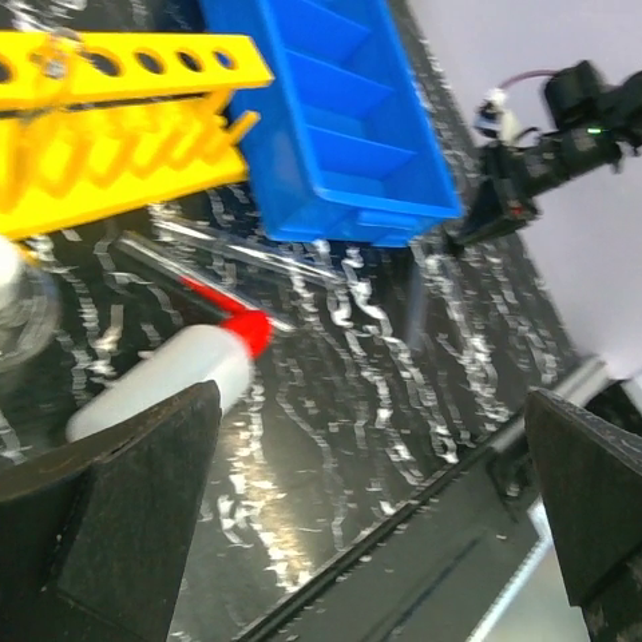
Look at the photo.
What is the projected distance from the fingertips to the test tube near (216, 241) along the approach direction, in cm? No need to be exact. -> 25 cm along the approach axis.
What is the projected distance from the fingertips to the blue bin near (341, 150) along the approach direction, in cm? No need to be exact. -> 39 cm along the approach axis.
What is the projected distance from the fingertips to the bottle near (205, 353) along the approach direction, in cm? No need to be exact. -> 12 cm along the approach axis.
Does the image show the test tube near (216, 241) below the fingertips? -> No.
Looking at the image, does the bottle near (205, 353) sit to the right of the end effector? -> no
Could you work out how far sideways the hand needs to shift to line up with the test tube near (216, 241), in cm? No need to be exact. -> For the test tube near (216, 241): 13 cm left.
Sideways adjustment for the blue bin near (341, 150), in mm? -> For the blue bin near (341, 150): 39 mm left.
